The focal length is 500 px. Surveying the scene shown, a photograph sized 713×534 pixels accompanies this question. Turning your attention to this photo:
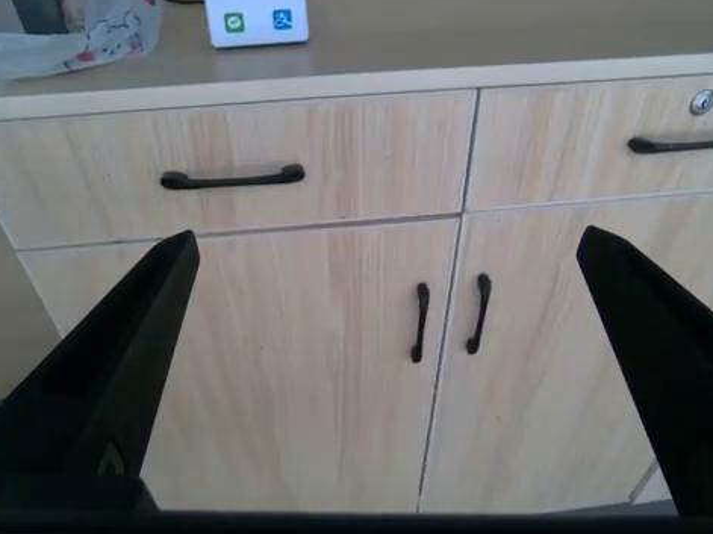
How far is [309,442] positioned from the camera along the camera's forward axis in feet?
2.515

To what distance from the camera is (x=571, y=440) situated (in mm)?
922

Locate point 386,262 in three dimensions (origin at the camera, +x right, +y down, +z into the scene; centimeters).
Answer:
(3.3, -0.4, 55.3)

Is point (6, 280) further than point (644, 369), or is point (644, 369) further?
point (6, 280)

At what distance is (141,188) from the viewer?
454 millimetres

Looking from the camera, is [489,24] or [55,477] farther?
[489,24]

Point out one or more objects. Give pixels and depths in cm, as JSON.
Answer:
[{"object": "scanner", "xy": [256, 17], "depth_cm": 45.4}, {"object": "bag", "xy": [9, 47], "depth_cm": 36.4}]

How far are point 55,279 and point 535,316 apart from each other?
0.572m

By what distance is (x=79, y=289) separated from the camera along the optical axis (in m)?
0.516

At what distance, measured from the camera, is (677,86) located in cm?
46.6

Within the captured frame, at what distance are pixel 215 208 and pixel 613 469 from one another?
3.327ft

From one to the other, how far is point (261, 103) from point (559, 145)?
0.964 feet

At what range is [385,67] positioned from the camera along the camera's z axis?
42.5 cm

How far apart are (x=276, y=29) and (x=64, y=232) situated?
280 millimetres

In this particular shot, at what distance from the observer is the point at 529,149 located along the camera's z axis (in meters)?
0.489

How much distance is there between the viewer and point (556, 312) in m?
0.661

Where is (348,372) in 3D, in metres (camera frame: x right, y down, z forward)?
(-0.011, 0.145, 0.673)

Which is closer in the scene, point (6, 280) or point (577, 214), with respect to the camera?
point (577, 214)
